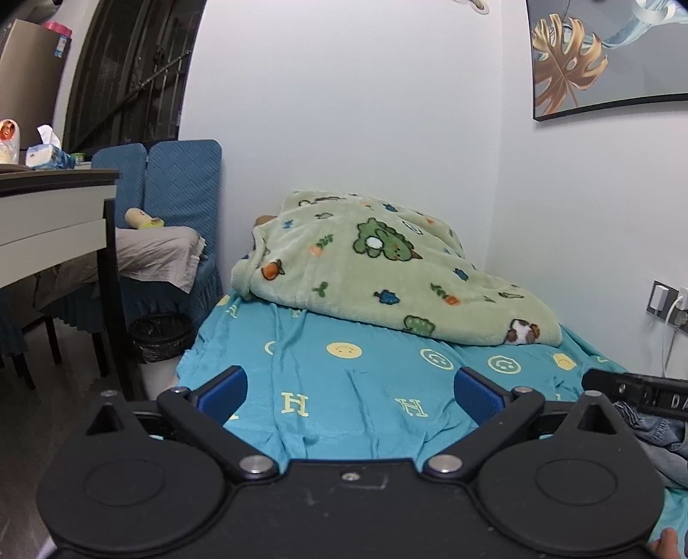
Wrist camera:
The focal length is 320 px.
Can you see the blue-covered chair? Yes
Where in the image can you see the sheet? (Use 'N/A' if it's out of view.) (344, 387)
